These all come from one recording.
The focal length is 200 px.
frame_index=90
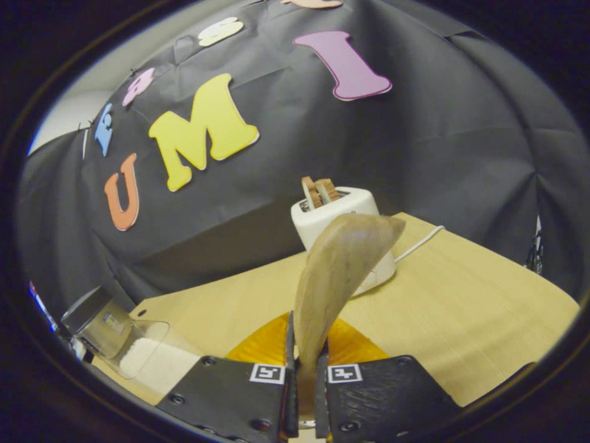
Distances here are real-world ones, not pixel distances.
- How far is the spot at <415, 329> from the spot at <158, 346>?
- Approximately 50.1 cm.
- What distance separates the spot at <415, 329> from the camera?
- Maybe 17.2 cm.
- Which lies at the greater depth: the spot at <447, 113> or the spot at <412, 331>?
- Probably the spot at <447, 113>.
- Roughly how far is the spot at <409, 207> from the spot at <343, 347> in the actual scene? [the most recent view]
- About 49.0 cm apart.
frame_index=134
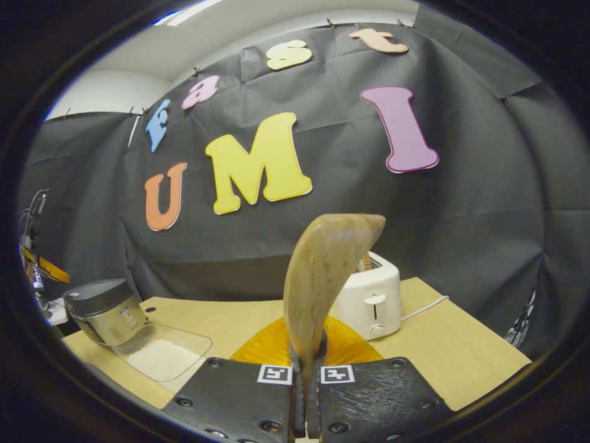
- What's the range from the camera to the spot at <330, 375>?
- Depth: 5.8 cm.
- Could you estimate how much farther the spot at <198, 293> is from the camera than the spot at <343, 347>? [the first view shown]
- Depth difference is 43.3 cm.
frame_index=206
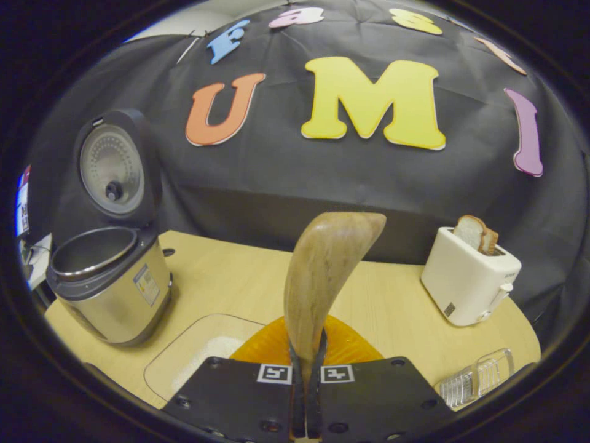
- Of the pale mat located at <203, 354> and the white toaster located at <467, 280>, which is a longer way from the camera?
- The white toaster.
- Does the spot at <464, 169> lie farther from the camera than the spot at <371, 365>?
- yes
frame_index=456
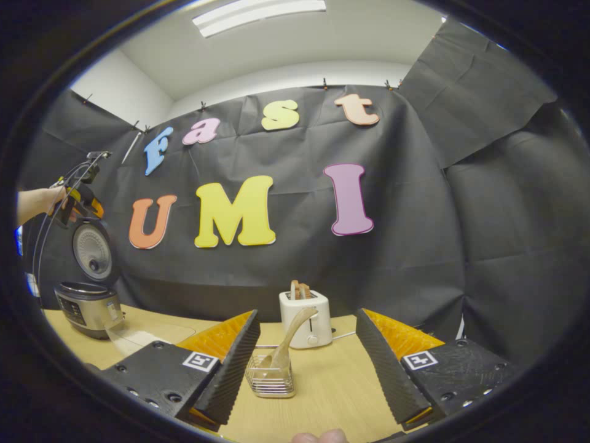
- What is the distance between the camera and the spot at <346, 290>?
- Around 67.2 cm.
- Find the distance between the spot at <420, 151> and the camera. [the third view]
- 38.7 cm from the camera.
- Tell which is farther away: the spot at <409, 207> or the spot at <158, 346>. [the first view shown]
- The spot at <409, 207> is further.
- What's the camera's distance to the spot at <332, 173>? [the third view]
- It's roughly 49.0 cm from the lens.
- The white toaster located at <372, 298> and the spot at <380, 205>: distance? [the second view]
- That's roughly 29.1 cm.
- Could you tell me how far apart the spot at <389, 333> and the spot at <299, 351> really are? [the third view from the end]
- That's roughly 31.6 cm.
